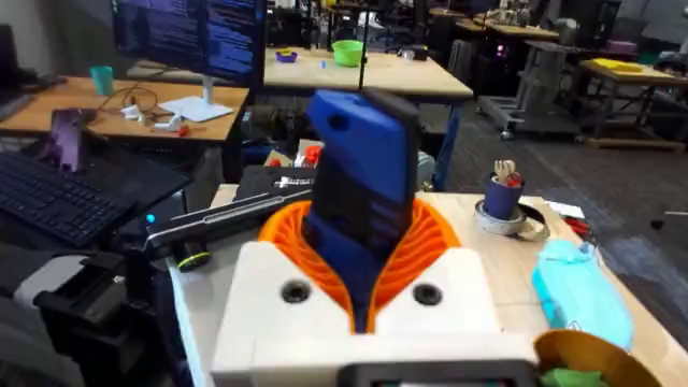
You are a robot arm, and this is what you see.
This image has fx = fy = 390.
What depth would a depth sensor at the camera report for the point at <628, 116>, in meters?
Estimated at 3.95 metres.
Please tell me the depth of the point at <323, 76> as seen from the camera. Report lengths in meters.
The point at <323, 76> sits about 2.14 metres away.
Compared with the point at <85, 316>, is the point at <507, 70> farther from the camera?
yes
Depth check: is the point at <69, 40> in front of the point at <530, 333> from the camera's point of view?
no
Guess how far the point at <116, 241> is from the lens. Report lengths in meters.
Roughly 0.79 metres from the viewpoint.
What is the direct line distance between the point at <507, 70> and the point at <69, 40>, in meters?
Around 4.17 metres.
